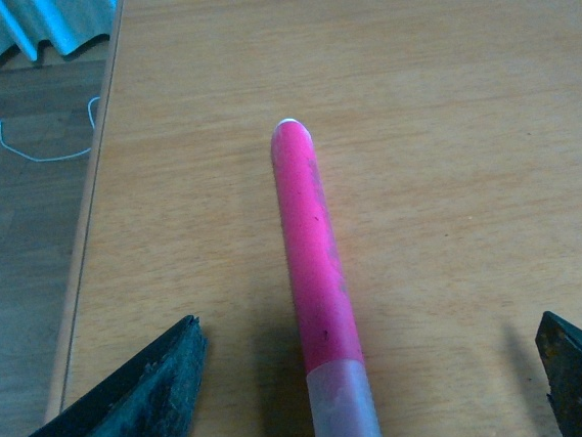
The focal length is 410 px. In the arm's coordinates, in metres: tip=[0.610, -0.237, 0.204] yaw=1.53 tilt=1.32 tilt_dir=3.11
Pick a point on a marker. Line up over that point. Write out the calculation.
Marker: at (316, 266)
Where the gripper would land: (359, 344)
Error right in the image: about -0.012 m
Error up in the image: about 0.024 m
Image right, in the arm's axes = (cos(yaw), sin(yaw)) = (cos(1.53), sin(1.53)) = (0.041, 0.999)
Image up, in the arm's axes = (-sin(yaw), cos(yaw)) = (-0.999, 0.041)
Move = error right * image right + error up * image up = -0.012 * (0.041, 0.999) + 0.024 * (-0.999, 0.041) = (-0.024, -0.011) m
Goal = tip + move = (0.610, -0.237) + (-0.024, -0.011) = (0.586, -0.248) m
Length of the move = sqrt((-0.024)^2 + (-0.011)^2) = 0.026 m
Lined up before the move (within 0.02 m)? 0.026 >= 0.02, so no
